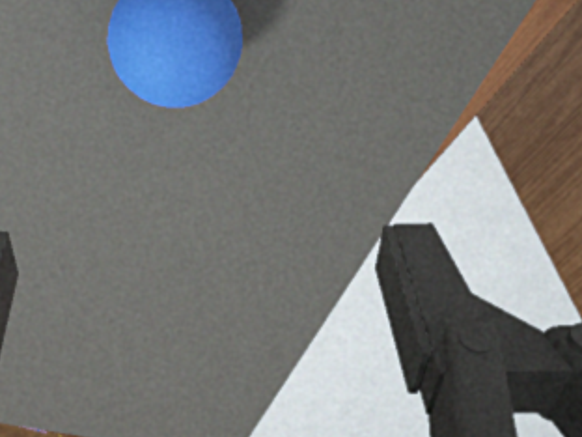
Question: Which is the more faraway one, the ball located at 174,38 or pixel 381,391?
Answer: Pixel 381,391

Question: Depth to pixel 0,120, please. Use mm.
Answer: 352 millimeters

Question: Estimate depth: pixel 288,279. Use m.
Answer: 0.451 meters

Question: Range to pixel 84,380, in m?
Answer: 0.502 meters

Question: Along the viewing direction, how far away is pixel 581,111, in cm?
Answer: 83.2 centimeters

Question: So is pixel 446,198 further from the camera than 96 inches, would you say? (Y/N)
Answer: N

